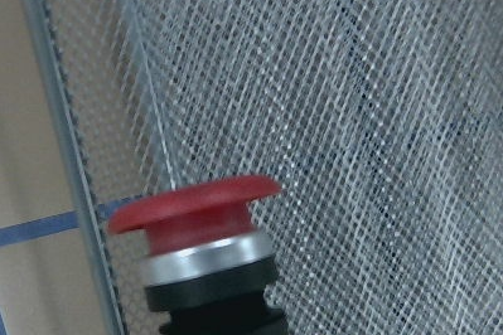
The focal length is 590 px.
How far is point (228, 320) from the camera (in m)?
0.14
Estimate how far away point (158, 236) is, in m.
0.14
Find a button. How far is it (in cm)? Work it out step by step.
Location: (194, 212)
Opposite edges: (188, 187), (202, 242)
Size in the image = sqrt((202 - 188)^2 + (242 - 187)^2) = 57 px
Actual size ≈ 1.4 cm
Depth = focal length * actual size / size in the image = 590 * 1.4 / 57 = 14.5 cm
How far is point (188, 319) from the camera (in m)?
0.14
